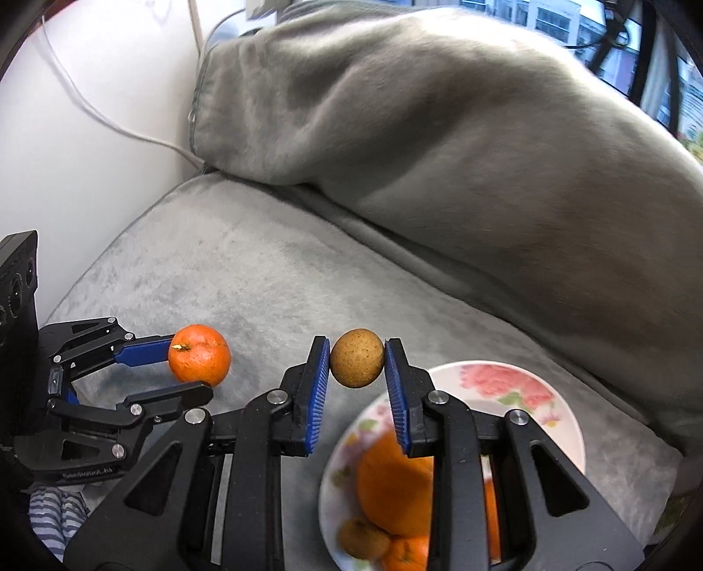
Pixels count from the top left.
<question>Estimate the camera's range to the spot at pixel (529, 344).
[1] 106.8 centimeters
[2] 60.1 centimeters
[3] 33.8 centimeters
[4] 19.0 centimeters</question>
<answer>[4]</answer>
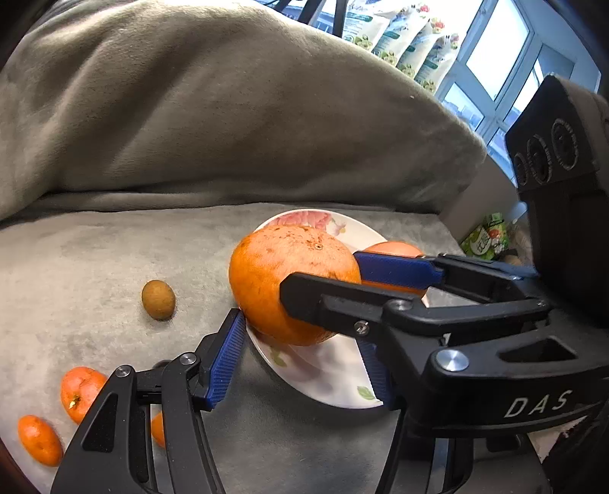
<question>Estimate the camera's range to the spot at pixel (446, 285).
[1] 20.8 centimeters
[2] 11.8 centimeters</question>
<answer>[2]</answer>
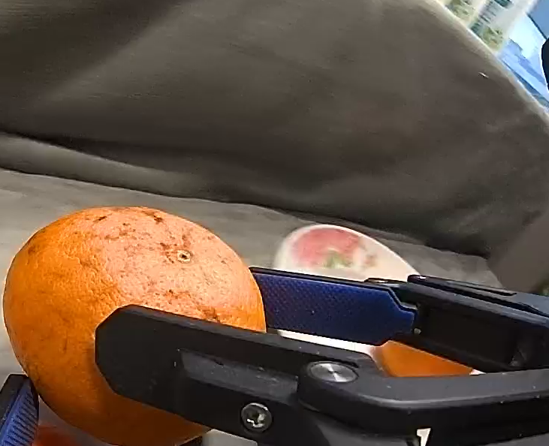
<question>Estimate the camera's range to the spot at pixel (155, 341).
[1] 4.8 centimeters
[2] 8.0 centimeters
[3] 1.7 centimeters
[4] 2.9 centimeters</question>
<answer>[2]</answer>
